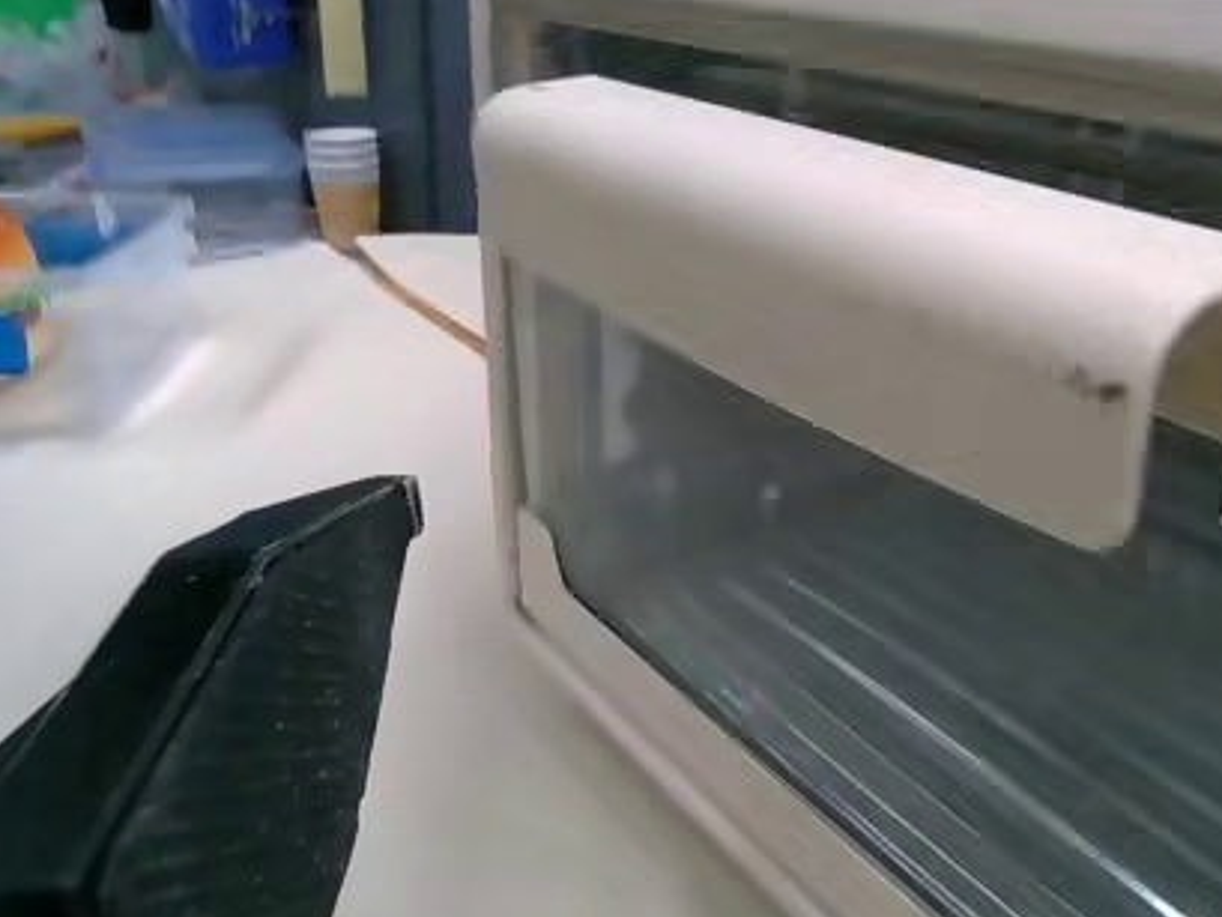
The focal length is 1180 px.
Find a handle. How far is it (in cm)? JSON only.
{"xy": [882, 288], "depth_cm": 12.5}
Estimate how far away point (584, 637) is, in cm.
27.0
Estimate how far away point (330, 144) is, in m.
0.923
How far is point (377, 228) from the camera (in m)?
0.965
